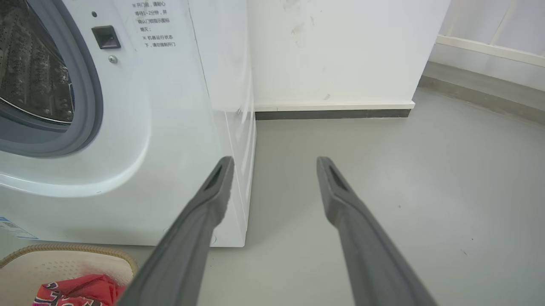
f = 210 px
in the picture how much farther away the white wall at 340,51 is than the surface at 53,252
40.2 cm
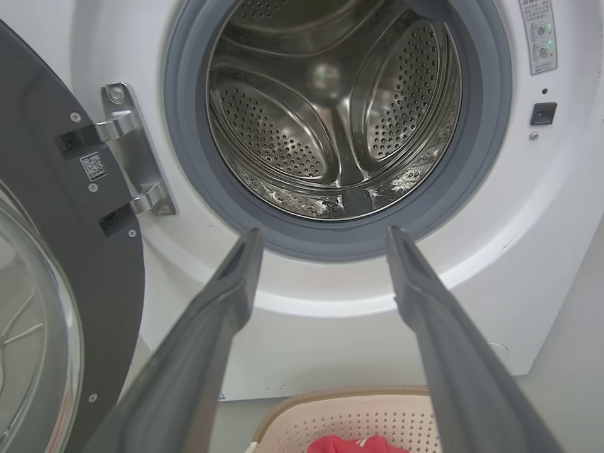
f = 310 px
in the picture how much farther away the drum at 333,113 is than the surface at 311,295
23.5 cm
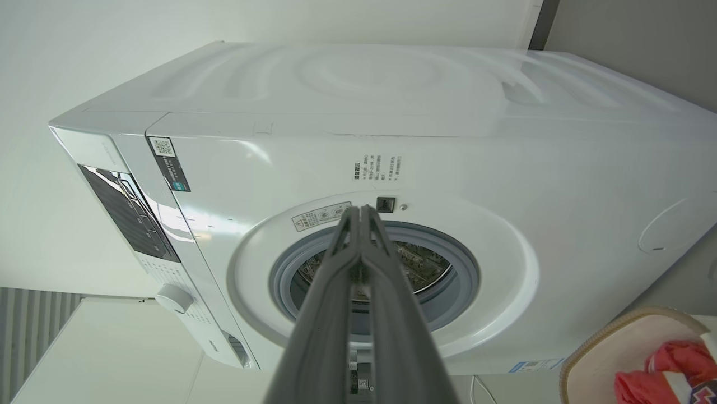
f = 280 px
in the picture how much farther away the surface at 169,363 is than the surface at 642,324
83.5 cm
